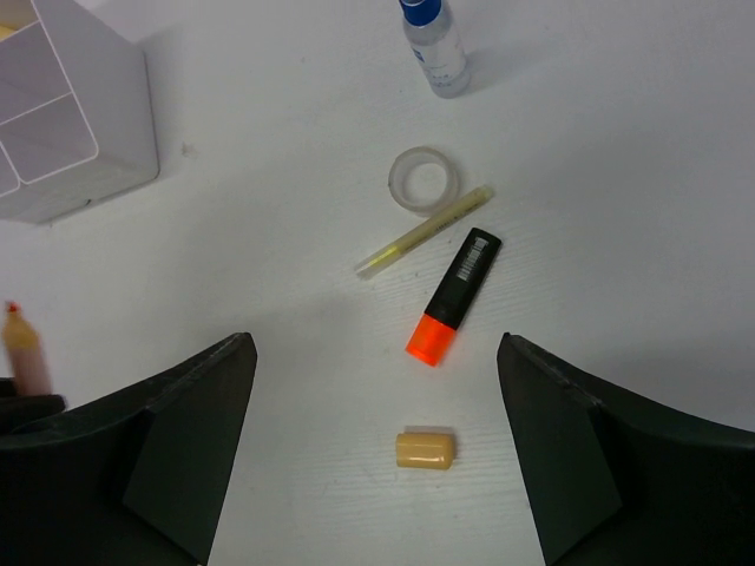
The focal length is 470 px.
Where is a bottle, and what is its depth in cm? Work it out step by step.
Position in the image: (431, 32)
Edges: (414, 53), (459, 38)
Size in pixels = √((459 − 414)² + (53 − 38)²) = 47 px
Real size ≈ 3.0 cm
Depth = focal length × real size ÷ size in pixels = 470 × 3.0 ÷ 47 = 30.0 cm
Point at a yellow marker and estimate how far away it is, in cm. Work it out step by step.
Position in the image: (480, 195)
Edges: (357, 275), (490, 189)
Size in pixels = √((490 − 357)² + (275 − 189)²) = 158 px
Real size ≈ 12.1 cm
Depth = focal length × real size ÷ size in pixels = 470 × 12.1 ÷ 158 = 36.0 cm
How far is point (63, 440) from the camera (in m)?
0.066
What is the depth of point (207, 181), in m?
0.437
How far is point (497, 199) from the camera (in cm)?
34.4
